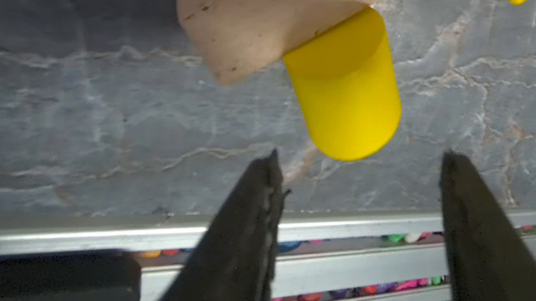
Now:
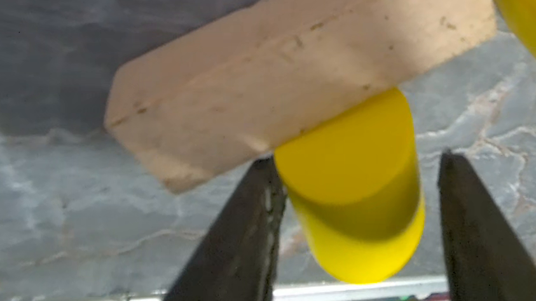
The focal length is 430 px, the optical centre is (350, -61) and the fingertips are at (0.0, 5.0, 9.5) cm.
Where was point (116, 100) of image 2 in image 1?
[183, 4]
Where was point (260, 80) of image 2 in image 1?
out of view
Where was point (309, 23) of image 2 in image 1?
out of view
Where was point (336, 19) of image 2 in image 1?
out of view
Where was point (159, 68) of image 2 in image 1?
out of view
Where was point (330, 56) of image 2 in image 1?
out of view
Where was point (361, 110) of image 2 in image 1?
[358, 18]
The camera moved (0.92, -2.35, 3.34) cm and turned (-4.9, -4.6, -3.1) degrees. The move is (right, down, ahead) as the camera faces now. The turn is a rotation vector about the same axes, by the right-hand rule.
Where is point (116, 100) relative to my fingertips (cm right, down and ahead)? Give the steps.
Same point in image 1: (183, 4)
Lens distortion: small
Corrected for the turn = (183, 4) rotated by (4.9, 4.6, 3.1) degrees = (221, -42)
Disparity in y = -42 − 100 = -142 px
Pixels from centre = -42 − (-61) = 19 px
Depth = (focal length × move down − pixels from centre × move ahead) / disparity = (430 × (-2.35) − 19 × 3.34) / (-142) = (-1010.5 − 63.46) / (-142) = -1073.96 / (-142) = 7.6 cm
Right of the camera ≈ -4.1 cm
Down from the camera ≈ 2.6 cm
Offset = (right, down, depth) − fingertips = (-4.1, 2.6, 7.6) − (0.0, 5.0, 9.5) = (-4.1, -2.4, -1.9) cm
If I closed now, would that point be between the fingertips? no
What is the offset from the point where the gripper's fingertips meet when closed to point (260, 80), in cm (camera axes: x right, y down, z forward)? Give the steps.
Same point in image 1: out of view, so can't triangulate
Depth by eye ≈ 8.1 cm
Right of the camera = (x − centre x) × depth / focal length = (260 − 350) × 8.1 / 430 = -1.7 cm
Down from the camera = (y − centre y) × depth / focal length = (80 − (-61)) × 8.1 / 430 = 2.7 cm
Offset = (right, down, depth) − fingertips = (-1.7, 2.7, 8.1) − (0.0, 5.0, 9.5) = (-1.7, -2.3, -1.4) cm
If I closed now, would that point be between the fingertips? no
